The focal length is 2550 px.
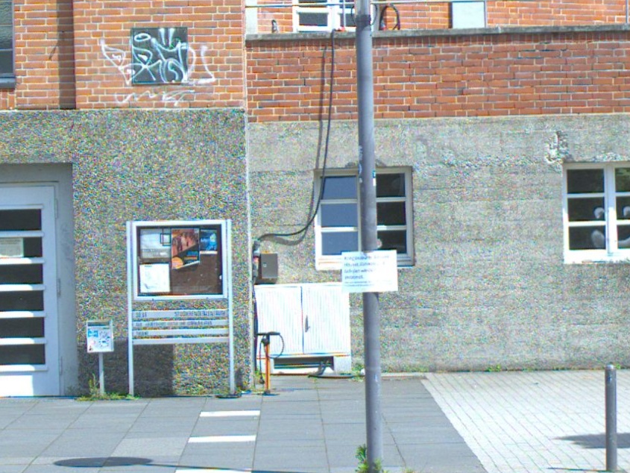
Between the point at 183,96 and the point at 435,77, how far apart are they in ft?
13.4

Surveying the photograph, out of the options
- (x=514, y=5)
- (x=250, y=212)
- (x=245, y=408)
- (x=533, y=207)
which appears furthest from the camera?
(x=514, y=5)

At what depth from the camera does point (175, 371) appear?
27.4 meters

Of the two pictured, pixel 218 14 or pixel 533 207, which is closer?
pixel 218 14

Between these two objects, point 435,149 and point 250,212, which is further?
point 435,149

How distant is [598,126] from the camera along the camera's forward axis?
3041 cm

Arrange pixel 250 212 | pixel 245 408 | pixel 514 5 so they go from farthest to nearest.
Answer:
1. pixel 514 5
2. pixel 250 212
3. pixel 245 408

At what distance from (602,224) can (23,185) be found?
719 cm

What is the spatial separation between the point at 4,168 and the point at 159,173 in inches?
67.6

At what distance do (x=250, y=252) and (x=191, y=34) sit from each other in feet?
8.07

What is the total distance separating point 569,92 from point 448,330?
10.3 feet

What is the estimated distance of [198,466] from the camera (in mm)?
19841

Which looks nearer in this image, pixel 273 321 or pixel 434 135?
pixel 273 321

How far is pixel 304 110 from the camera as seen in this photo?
30.4 meters

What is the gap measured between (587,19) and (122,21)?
826 centimetres

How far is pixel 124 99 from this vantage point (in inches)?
1082

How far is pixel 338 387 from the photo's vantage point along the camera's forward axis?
27.9m

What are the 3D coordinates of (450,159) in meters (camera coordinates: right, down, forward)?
(1.61, -0.91, 30.38)

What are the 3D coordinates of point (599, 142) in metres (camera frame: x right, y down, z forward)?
(3.38, -1.10, 30.39)

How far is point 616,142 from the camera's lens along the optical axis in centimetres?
3037

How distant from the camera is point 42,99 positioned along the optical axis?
90.6ft

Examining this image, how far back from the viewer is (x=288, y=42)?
30.4 metres

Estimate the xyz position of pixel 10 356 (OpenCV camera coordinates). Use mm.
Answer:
(-3330, 1303, 27807)
